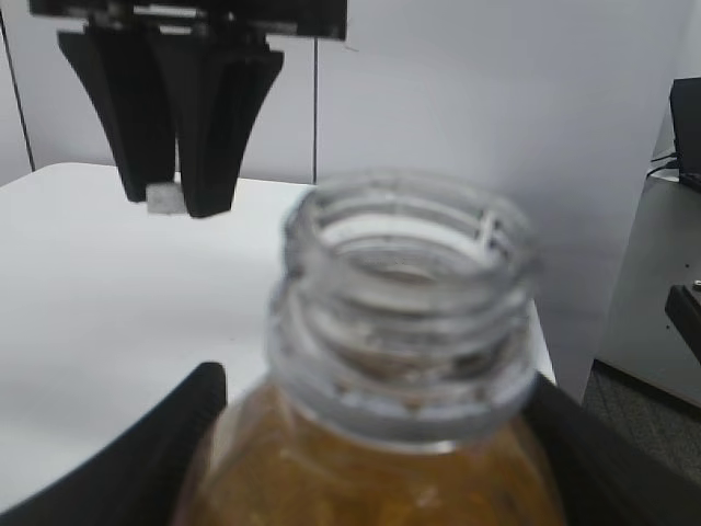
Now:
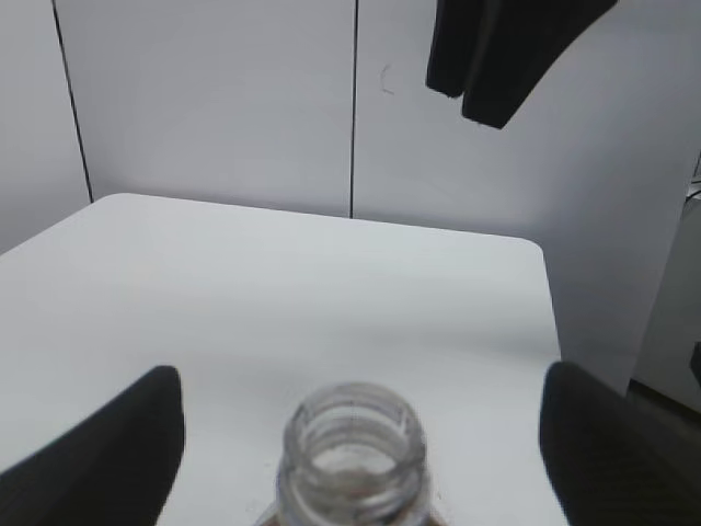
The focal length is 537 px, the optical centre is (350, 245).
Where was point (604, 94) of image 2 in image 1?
[573, 49]
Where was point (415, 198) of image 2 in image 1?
[381, 164]
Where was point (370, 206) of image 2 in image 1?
[335, 168]
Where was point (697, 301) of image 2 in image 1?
[659, 277]
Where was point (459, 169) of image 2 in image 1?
[427, 131]
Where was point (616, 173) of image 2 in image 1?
[585, 133]
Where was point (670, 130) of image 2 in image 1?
[639, 86]
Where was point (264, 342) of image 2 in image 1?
[221, 301]
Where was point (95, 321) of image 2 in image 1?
[30, 283]
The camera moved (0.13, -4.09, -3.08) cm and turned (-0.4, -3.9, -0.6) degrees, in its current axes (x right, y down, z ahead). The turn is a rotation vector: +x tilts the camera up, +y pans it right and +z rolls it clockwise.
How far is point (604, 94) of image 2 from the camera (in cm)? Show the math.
Match in image 1: (573, 49)
Lens distortion: small
Corrected for the turn = (573, 49) rotated by (0.4, 3.9, 0.6) degrees = (620, 41)
Disparity in y = 41 - 94 = -53 px
Pixels from centre = 41 - 245 = -204 px
Depth = (focal length × move down - pixels from centre × move ahead) / disparity = (537 × (-4.09) - (-204) × (-3.08)) / (-53) = (-2196.33 - 628.32) / (-53) = -2824.65 / (-53) = 53.3 cm
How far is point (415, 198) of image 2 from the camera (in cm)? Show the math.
Match in image 1: (381, 164)
Lens distortion: small
Corrected for the turn = (381, 164) rotated by (0.4, 3.9, 0.6) degrees = (419, 160)
Disparity in y = 160 - 198 = -38 px
Pixels from centre = 160 - 245 = -85 px
Depth = (focal length × move down - pixels from centre × move ahead) / disparity = (537 × (-4.09) - (-85) × (-3.08)) / (-38) = (-2196.33 - 261.8) / (-38) = -2458.13 / (-38) = 64.7 cm
